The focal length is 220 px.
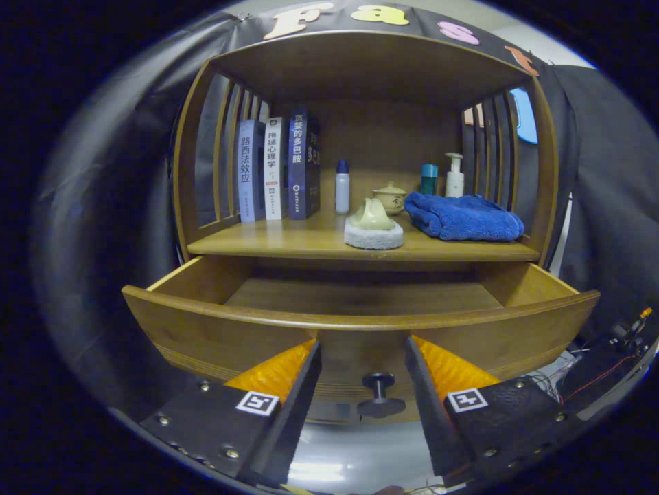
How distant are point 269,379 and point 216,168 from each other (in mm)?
386

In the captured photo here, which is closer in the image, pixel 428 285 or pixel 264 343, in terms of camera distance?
pixel 264 343

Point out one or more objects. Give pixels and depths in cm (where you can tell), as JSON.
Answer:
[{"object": "sponge", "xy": [374, 236], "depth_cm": 25.3}, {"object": "knob", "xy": [379, 392]}, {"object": "drawer", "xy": [360, 323], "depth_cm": 12.9}, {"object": "shelf", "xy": [305, 243], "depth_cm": 29.5}, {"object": "blue towel", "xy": [464, 216], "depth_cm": 27.5}]

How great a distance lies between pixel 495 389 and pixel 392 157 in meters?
0.595

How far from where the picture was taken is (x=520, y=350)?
0.122 meters

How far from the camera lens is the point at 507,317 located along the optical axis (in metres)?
0.114

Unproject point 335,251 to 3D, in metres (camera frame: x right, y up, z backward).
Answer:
(0.007, -0.005, -0.263)

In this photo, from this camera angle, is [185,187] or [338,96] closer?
[185,187]

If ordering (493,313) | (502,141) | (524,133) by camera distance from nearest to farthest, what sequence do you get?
(493,313), (502,141), (524,133)

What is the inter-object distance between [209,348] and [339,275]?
0.321m

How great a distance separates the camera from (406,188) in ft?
1.826

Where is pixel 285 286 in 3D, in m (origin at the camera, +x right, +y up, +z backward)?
(-0.083, -0.082, -0.411)

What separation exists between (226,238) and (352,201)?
0.362 meters

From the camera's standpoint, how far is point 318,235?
330mm

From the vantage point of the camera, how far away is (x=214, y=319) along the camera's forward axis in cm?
14.0

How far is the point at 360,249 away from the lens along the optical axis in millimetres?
261

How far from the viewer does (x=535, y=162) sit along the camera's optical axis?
49.2 cm

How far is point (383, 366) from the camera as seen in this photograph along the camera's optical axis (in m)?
0.133
